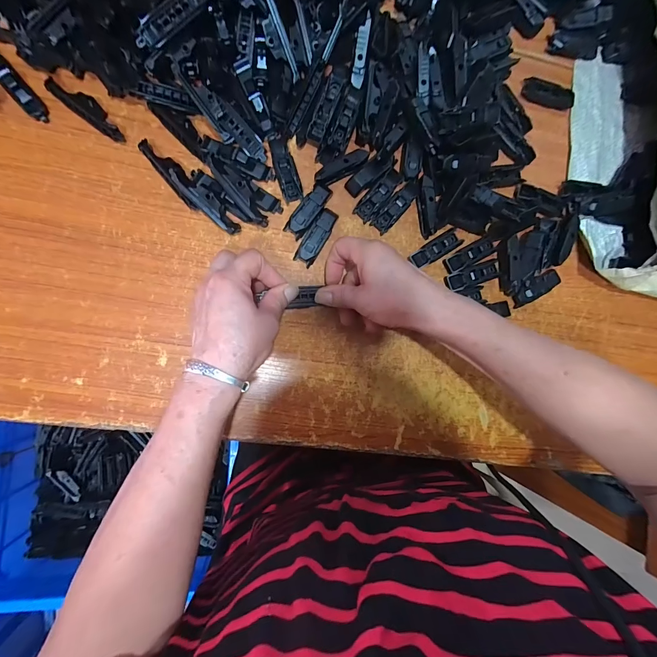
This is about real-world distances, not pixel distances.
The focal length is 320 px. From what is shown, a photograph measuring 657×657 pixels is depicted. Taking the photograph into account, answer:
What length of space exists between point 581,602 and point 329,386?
0.778 ft

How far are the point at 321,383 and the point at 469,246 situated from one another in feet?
0.752

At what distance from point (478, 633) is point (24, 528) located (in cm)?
81.0

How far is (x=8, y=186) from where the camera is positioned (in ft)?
1.023

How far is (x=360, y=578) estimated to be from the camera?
0.208 meters

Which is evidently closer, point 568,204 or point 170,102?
point 170,102

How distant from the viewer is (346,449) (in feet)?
1.137

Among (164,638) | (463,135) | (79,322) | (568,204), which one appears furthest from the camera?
(568,204)

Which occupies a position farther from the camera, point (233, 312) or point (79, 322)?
point (79, 322)

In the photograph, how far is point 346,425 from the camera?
1.143 feet

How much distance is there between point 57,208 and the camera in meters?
0.317

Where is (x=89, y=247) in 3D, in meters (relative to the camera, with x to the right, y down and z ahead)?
(-0.238, -0.080, 0.321)

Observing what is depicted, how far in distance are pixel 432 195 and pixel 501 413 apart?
0.260 m

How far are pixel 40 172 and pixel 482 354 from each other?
1.471ft

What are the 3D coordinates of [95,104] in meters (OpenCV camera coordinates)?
(-0.231, -0.223, 0.321)

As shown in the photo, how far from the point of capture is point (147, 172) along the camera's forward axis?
1.094 ft

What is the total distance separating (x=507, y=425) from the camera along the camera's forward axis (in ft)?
1.224

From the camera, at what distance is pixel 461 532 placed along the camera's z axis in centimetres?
22.1

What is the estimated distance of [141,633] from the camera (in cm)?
20.9

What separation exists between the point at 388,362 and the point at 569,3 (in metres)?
0.503

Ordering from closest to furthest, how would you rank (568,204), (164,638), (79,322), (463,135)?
(164,638) → (79,322) → (463,135) → (568,204)

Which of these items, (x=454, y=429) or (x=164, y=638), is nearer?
(x=164, y=638)

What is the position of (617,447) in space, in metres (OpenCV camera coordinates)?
(0.208, 0.086, 0.232)
